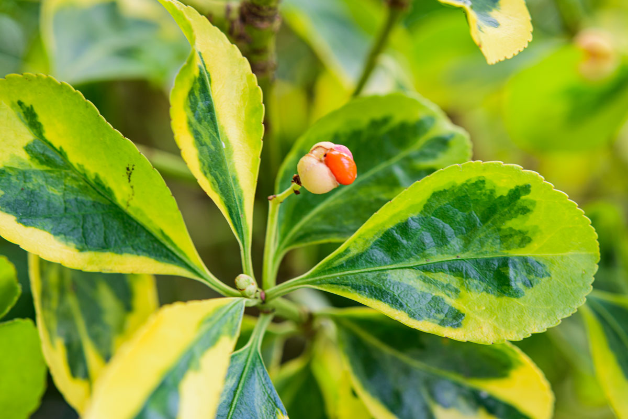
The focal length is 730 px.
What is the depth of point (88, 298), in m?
0.137
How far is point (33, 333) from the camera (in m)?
0.121
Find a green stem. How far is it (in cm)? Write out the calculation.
Location: (273, 235)
Opposite edges: (263, 289), (293, 181)
Size in pixels = sqrt((293 - 263)^2 + (289 - 181)^2) = 112 px
Actual size: about 1.8 cm
Distance from the camera = focal length * actual size / size in pixels = 730 * 1.8 / 112 = 11.7 cm
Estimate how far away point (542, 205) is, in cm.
10.6
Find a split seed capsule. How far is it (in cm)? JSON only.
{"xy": [326, 167], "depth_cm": 10.5}
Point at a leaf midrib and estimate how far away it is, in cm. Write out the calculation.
Location: (426, 264)
Opposite edges: (295, 279), (586, 252)
Size in pixels = sqrt((586 - 295)^2 + (279 - 252)^2) = 292 px
Actual size: about 4.4 cm
Distance from the camera = focal length * actual size / size in pixels = 730 * 4.4 / 292 = 11.0 cm
